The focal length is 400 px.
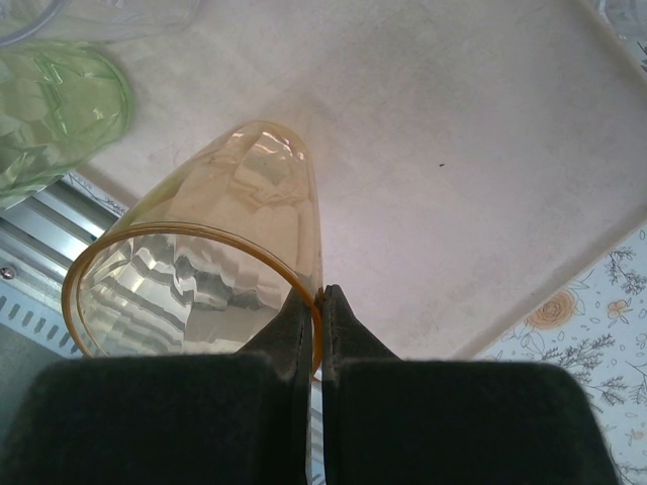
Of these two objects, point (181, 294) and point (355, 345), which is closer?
point (355, 345)

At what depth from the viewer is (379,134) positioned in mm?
254

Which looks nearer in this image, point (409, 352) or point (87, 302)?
point (87, 302)

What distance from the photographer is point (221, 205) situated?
134 millimetres

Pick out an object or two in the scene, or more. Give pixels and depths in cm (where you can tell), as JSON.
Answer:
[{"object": "amber glass", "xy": [202, 273]}, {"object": "tray", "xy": [455, 182], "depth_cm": 26.6}]

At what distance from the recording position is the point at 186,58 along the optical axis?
23.7cm

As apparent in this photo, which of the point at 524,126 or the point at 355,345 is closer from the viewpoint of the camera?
the point at 355,345

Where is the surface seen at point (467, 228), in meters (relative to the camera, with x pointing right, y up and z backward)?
(0.100, 0.009, -0.280)

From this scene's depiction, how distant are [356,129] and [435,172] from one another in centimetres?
6.0

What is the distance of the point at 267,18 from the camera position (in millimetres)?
229

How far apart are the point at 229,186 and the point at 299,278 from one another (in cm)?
5.6

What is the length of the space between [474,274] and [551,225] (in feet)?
0.20

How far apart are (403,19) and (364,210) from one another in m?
0.12

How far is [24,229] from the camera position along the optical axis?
289mm

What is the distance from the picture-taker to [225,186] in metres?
0.15

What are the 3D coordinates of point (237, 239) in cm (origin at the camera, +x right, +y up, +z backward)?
(-2.5, 0.0, -11.5)

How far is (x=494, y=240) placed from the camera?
0.28 m

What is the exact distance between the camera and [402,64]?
0.24m
